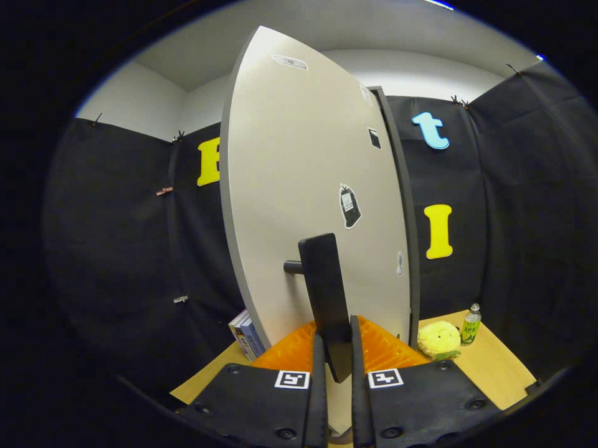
Farther one, the point at (428, 327) or the yellow plush toy seen at (438, 339)? Answer in a sentence. That would be the point at (428, 327).
Tell me the distance between the yellow plush toy seen at (438, 339) and the green bottle seen at (470, 325). Tell me briefly. Around 4.9 inches.
I'd like to know the distance between the point at (504, 279) and the point at (428, 327). Tell me briefly. About 22.2 inches, straight-line.
Compute the depth of the point at (496, 129) in camera coordinates. Tell me briefly. Around 21.7 inches.
How far into the scene is the green bottle seen at (470, 325), counting from the camera? Answer in a sentence. The green bottle seen at (470, 325) sits about 15.9 inches away.
